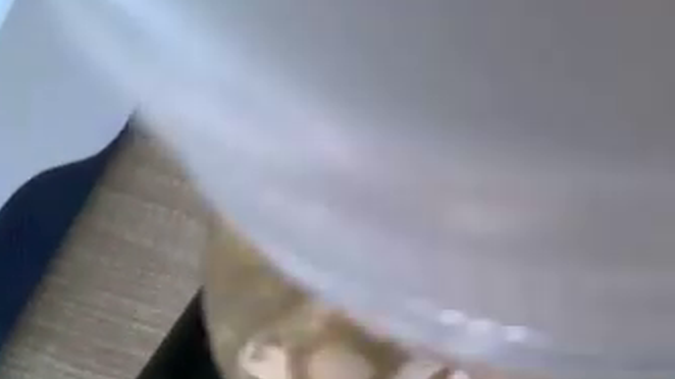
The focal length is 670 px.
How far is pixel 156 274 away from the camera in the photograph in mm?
187

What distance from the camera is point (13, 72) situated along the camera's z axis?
0.137 m

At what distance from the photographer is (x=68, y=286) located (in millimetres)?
189

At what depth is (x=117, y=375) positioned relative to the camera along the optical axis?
0.180 meters

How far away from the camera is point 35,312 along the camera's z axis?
18.8 cm

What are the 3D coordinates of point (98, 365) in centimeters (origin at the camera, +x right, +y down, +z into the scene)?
(-6.0, 4.6, 18.1)

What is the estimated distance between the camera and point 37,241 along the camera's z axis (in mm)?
162

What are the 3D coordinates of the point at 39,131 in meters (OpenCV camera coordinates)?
(-0.059, -0.012, 0.148)

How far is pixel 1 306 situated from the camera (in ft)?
0.529

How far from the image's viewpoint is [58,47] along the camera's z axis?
5.66 inches

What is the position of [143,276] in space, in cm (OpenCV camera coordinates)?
(-5.0, 2.3, 18.7)

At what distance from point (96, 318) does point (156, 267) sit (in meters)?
0.019

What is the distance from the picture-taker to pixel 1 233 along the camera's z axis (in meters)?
0.151
